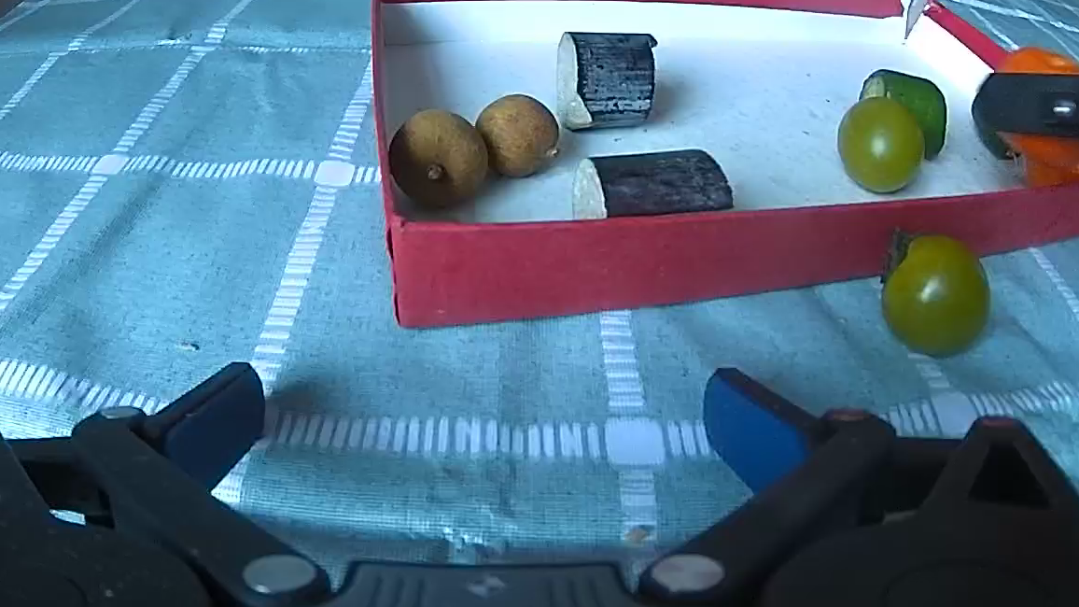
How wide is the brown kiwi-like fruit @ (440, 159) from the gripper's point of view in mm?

28 mm

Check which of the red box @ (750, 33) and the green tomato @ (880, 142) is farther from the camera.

The red box

